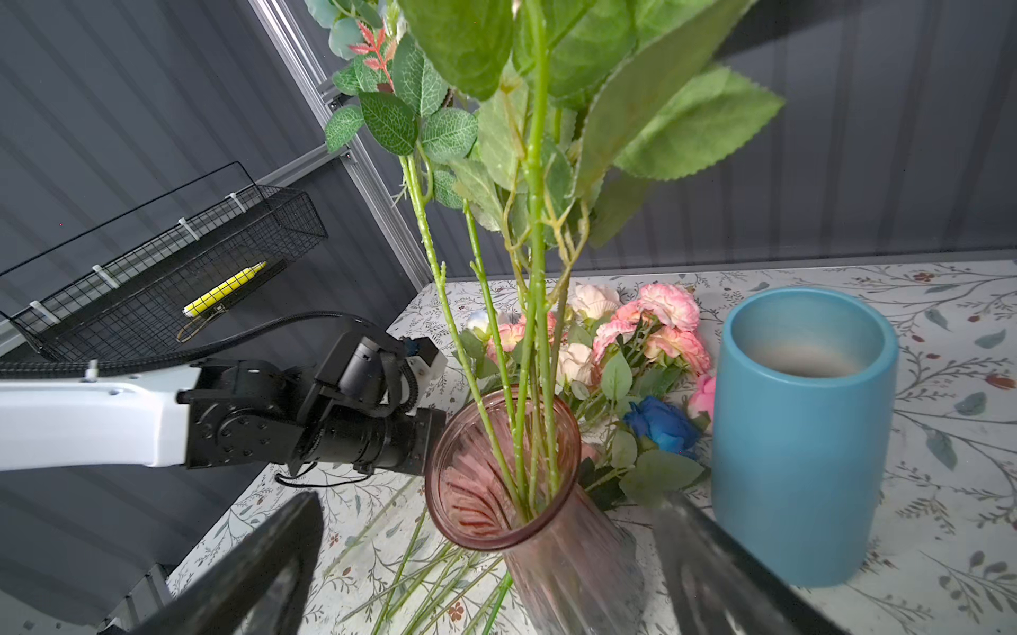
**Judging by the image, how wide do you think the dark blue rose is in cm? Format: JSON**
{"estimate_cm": 4.2}

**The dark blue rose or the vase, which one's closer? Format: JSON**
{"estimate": "vase"}

